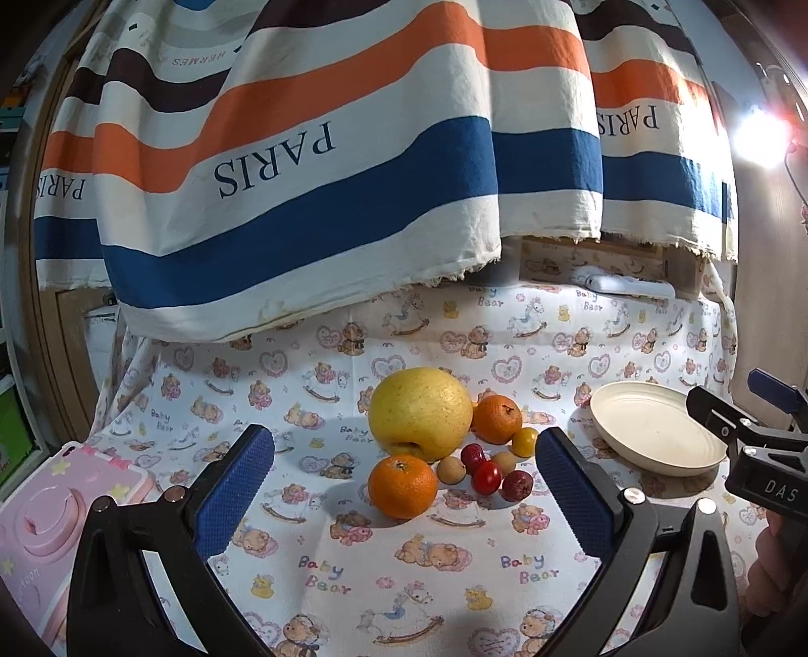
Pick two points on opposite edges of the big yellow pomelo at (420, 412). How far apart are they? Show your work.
True size ≈ 8.4 cm
Edges: (370, 403), (470, 422)
Size in the image = √((470 - 370)² + (422 - 403)²) = 102 px
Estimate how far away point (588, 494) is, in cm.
6.5
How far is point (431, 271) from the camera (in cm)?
21.5
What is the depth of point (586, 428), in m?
0.298
